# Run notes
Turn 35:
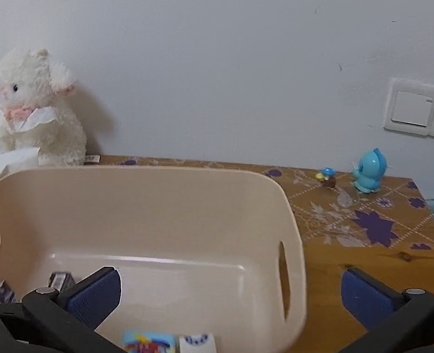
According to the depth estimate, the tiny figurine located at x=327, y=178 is 0.54 metres from the camera.
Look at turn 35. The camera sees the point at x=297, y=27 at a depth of 0.48 metres.
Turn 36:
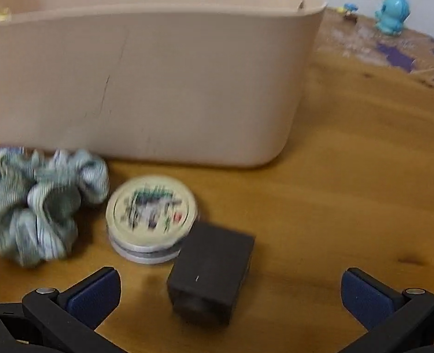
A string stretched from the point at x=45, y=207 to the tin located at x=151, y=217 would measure 0.06 metres.
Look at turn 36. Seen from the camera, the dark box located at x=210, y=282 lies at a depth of 0.15 metres.
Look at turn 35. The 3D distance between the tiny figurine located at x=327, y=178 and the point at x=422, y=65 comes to 0.25 metres.
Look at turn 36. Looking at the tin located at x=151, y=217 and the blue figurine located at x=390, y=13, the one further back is the blue figurine.
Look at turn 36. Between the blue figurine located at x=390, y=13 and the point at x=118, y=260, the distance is 0.51 metres.
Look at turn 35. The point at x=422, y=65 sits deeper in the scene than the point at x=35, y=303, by 0.39 metres.
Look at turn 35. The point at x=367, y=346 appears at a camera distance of 0.06 metres.
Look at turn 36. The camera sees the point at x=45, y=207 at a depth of 0.17 metres.
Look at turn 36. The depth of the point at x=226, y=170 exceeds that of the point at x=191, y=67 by 0.07 metres.
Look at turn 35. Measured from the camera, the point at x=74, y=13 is 0.51 metres away.
